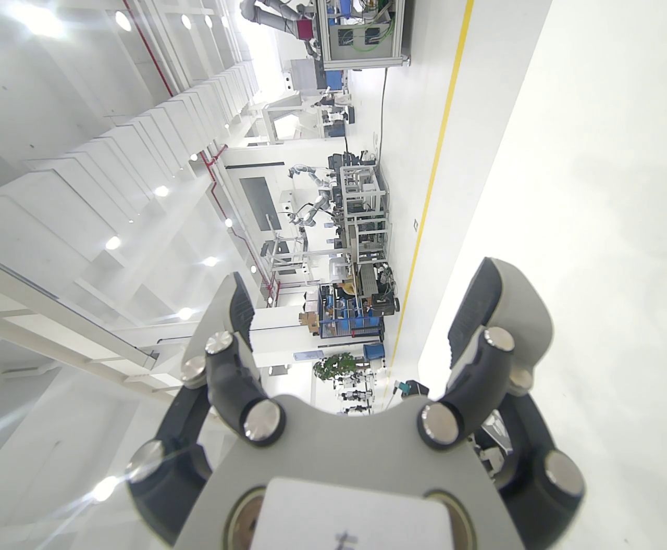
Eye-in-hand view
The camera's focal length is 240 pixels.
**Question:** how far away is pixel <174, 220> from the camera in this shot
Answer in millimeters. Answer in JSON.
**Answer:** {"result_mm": 4805}

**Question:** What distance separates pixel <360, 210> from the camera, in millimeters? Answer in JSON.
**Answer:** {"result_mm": 4418}

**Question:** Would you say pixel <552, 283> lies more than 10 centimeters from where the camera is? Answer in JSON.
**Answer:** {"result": true}

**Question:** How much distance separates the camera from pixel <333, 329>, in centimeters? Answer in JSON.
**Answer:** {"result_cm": 560.5}

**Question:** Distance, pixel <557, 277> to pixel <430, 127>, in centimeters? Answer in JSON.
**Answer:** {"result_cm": 235.4}

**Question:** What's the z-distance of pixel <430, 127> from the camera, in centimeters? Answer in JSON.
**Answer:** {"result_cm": 217.9}

